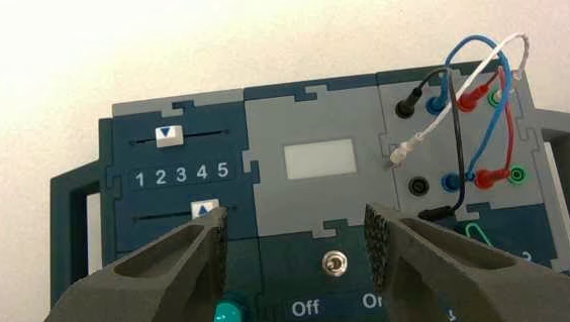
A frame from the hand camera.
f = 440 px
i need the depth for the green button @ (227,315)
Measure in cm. approx. 28.0 cm
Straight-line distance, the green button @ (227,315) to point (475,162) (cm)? approx. 19.8 cm
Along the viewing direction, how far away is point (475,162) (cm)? approx. 31.1 cm
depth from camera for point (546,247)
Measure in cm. approx. 30.0 cm
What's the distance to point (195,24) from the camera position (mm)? approx. 438 mm
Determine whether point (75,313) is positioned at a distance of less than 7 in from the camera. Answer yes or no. yes
